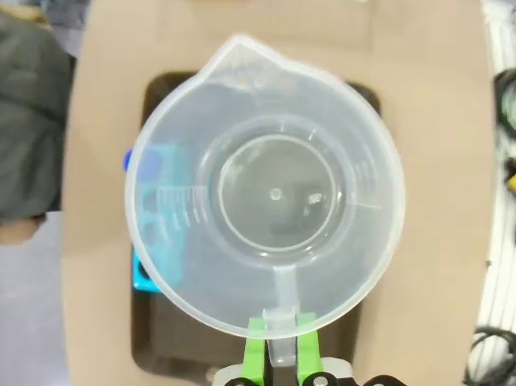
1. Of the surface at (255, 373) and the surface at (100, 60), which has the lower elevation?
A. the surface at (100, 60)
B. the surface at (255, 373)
A. the surface at (100, 60)
